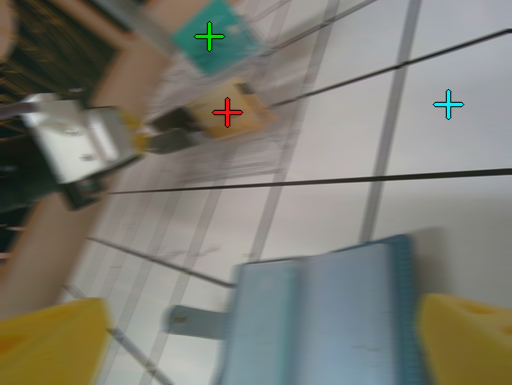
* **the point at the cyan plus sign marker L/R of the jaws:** right
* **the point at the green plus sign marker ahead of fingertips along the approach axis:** 259 millimetres
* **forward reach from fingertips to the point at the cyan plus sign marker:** 144 millimetres
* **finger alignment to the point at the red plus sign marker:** left: 30 millimetres, up: 9 millimetres
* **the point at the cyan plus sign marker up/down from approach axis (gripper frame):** up: 34 millimetres
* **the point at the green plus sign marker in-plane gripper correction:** left: 46 millimetres, up: 75 millimetres
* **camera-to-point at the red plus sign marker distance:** 302 millimetres
